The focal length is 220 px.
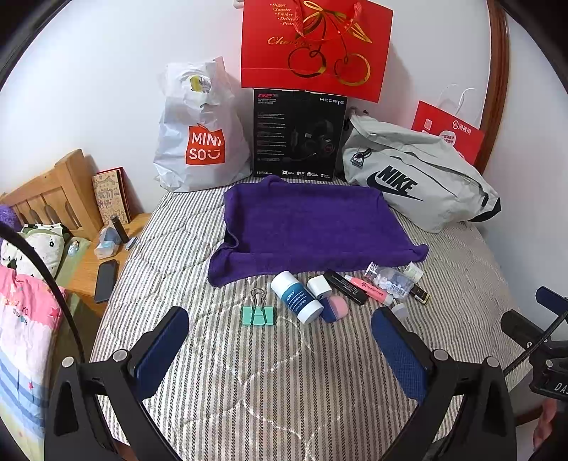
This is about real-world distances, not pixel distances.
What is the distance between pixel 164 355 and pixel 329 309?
0.791 ft

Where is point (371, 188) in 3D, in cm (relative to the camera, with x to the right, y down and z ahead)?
(21.3, -13.6, 47.1)

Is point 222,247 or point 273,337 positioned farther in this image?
point 222,247

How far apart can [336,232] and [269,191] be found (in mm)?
169

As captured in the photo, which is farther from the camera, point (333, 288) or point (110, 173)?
point (110, 173)

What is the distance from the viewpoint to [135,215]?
0.725 m

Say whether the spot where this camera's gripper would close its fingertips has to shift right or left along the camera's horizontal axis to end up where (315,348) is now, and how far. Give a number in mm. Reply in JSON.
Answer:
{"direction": "right", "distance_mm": 45}

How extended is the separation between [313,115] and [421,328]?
47.6 cm

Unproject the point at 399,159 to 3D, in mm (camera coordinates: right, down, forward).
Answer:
(277, -204, 426)

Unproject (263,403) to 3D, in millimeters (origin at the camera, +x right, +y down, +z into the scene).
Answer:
(-20, 186, 209)

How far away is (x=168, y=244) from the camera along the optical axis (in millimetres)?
378

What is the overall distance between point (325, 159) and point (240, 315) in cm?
42.0

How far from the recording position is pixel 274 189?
0.463 metres

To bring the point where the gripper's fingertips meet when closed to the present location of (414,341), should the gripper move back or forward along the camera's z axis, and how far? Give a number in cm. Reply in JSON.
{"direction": "back", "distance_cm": 5.8}

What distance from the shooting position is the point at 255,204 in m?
0.456

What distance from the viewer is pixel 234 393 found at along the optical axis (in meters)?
0.216

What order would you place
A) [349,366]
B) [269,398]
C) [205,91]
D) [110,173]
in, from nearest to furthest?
[269,398] → [349,366] → [205,91] → [110,173]

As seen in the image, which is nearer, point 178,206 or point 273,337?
point 273,337

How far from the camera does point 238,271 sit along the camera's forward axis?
0.331 metres

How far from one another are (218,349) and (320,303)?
0.488 feet

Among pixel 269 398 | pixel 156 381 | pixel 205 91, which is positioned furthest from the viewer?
pixel 205 91

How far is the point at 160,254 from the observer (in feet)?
1.183

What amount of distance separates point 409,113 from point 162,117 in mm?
654

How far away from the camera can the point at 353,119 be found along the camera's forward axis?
1.421 feet

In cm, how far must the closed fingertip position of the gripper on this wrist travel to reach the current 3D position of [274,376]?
16.3

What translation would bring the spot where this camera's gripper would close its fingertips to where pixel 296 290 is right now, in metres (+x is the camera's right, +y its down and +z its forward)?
(0.021, 0.025, 0.155)

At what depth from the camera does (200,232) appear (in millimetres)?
403
